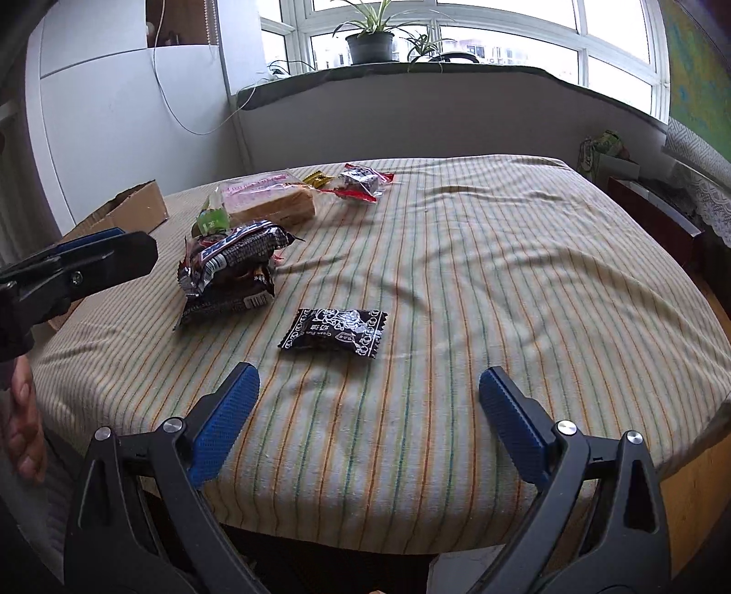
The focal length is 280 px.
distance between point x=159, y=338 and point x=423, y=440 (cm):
17.2
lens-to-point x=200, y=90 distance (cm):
54.1
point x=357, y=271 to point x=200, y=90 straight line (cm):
80.5
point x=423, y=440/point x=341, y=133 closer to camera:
point x=423, y=440
